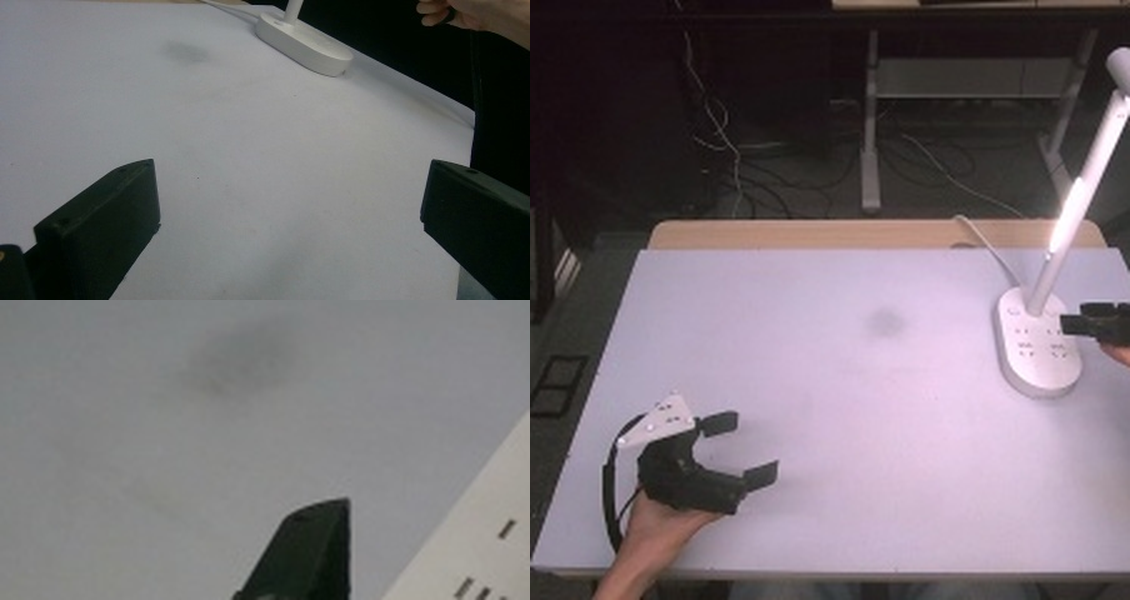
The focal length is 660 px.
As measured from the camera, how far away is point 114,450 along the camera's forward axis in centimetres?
34.5

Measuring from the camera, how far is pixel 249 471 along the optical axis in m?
0.299

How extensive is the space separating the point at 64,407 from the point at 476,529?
0.251 m

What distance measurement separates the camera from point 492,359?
278mm

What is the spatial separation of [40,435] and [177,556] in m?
0.129

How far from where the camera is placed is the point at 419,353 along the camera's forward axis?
299mm

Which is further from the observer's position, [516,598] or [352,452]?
[352,452]

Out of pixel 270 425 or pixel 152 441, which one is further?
pixel 152 441

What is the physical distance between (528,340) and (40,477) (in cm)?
24.3

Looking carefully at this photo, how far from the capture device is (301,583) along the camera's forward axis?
7.8cm

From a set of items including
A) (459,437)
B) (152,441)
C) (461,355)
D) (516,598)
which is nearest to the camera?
(516,598)

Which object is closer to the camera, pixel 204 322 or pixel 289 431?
pixel 289 431

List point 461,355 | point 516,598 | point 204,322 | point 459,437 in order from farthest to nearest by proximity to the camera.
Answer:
point 204,322 → point 461,355 → point 459,437 → point 516,598

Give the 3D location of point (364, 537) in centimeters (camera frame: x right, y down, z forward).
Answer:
(3.9, 3.4, 25.2)

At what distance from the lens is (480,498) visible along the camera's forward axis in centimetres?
20.8

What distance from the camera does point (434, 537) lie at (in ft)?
0.677

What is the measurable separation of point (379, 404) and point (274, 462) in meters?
0.053

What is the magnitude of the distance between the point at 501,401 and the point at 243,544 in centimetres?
12.2

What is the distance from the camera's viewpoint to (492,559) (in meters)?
0.193

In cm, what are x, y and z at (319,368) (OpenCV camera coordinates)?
(2.7, -3.9, 32.0)

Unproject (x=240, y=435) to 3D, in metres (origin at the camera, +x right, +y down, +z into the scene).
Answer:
(-0.010, -0.007, 0.314)

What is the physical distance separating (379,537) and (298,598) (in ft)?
0.592

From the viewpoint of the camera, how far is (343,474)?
27.5cm
